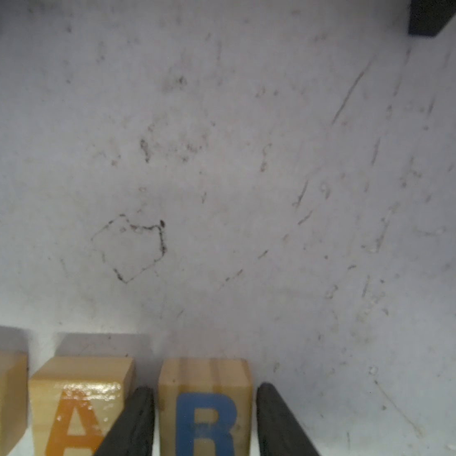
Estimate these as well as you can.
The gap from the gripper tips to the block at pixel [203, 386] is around 1.2 centimeters.
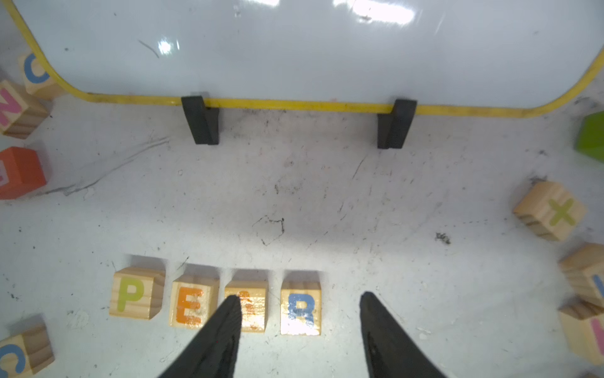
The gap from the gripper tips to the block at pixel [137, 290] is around 13.3 centimeters.
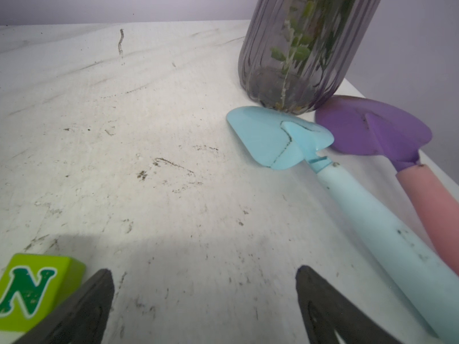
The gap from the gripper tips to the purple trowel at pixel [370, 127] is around 17.4 centimeters.
